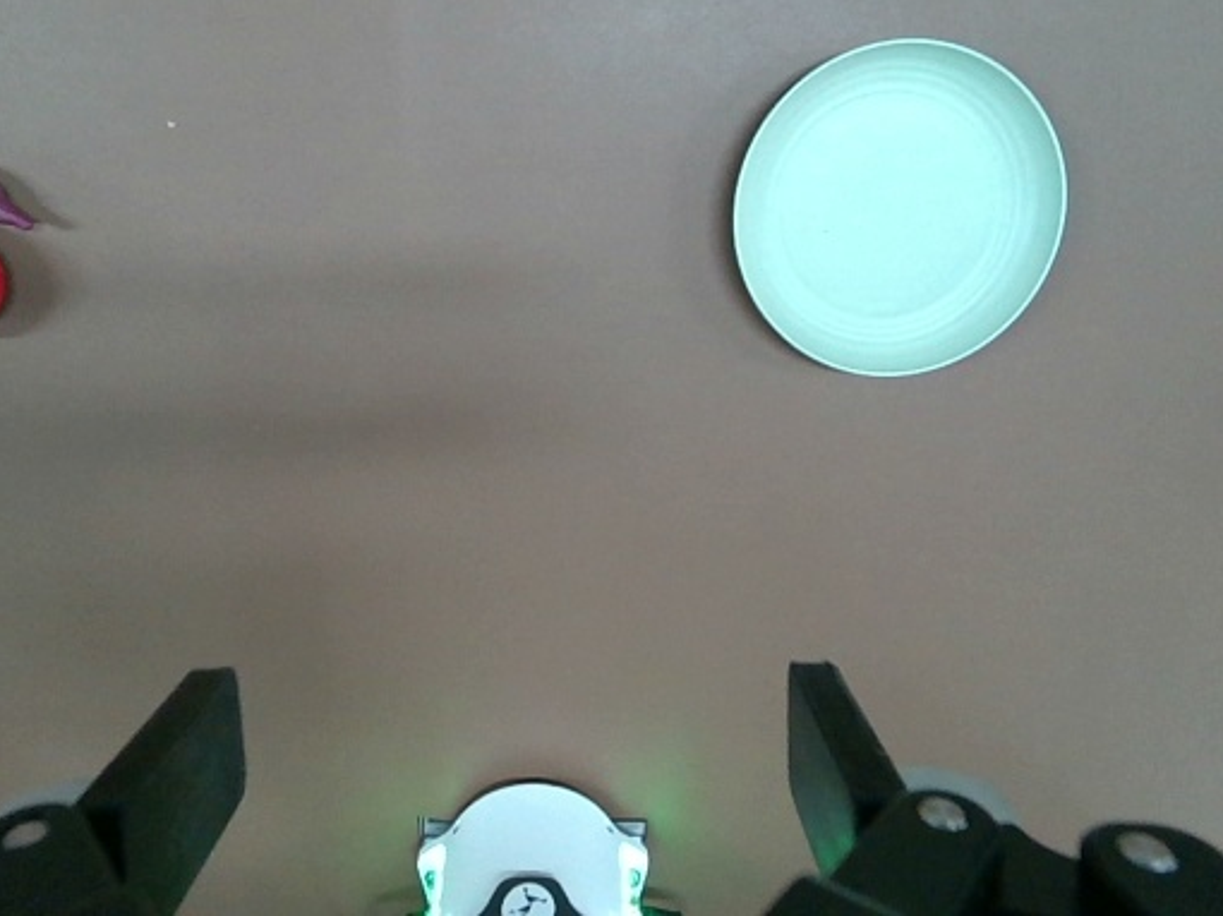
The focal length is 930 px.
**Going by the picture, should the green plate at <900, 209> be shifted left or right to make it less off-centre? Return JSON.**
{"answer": "left"}

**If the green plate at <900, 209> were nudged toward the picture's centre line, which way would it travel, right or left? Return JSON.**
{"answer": "left"}

